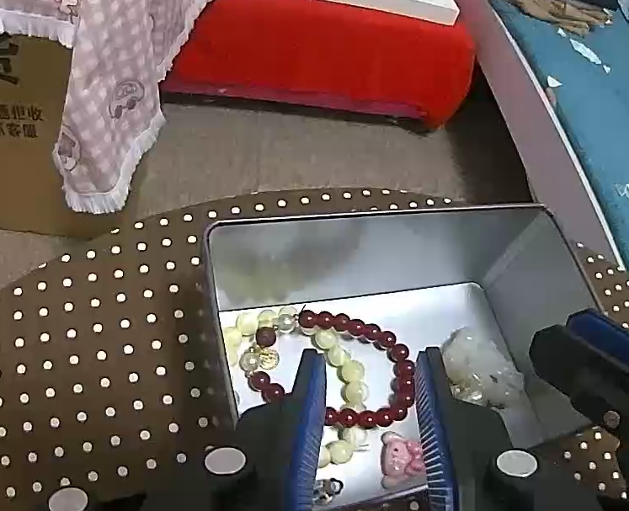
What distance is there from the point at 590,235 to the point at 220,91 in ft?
2.924

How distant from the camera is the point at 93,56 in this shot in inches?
20.67

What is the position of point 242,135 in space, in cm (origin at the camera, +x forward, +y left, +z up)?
(125.4, 18.2, 29.4)

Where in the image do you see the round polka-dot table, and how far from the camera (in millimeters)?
(36,386), 183 millimeters

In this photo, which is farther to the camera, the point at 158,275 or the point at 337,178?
the point at 337,178

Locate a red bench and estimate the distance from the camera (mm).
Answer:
[322, 50], 1128 mm

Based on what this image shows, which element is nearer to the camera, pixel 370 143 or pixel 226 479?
pixel 226 479

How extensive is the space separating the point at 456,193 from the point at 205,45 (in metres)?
0.733

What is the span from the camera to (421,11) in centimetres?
110.1

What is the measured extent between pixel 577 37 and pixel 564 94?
0.332 metres

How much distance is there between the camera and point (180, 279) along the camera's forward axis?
0.739 ft

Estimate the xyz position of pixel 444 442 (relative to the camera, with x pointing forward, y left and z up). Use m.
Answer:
(0.087, -0.023, -0.034)

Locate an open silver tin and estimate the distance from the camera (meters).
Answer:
[525,260], 0.221 meters

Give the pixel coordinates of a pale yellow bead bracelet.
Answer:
(255, 336)

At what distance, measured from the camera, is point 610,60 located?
3.681 feet

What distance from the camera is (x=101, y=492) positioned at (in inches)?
6.64

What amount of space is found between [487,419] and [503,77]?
3.901 ft

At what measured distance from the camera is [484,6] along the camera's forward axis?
1187 mm

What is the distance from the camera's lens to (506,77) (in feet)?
3.628

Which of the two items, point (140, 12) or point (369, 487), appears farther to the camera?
point (140, 12)

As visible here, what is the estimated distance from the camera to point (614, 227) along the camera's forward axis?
2.568ft

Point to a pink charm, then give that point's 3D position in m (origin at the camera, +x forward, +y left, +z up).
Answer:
(402, 454), at (0.197, -0.034, -0.080)

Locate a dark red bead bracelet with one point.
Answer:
(365, 327)
